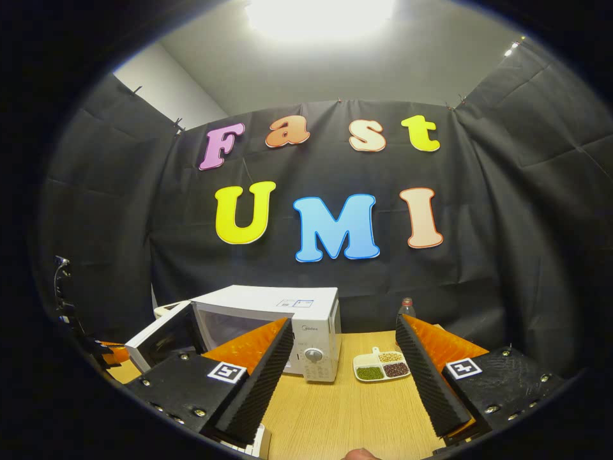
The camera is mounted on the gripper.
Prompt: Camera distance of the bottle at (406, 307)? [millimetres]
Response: 528

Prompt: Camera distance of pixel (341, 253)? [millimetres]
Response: 814

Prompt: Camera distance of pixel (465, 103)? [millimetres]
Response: 677

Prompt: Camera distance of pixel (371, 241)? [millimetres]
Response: 801

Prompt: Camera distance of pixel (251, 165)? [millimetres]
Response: 952

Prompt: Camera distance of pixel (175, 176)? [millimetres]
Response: 1034

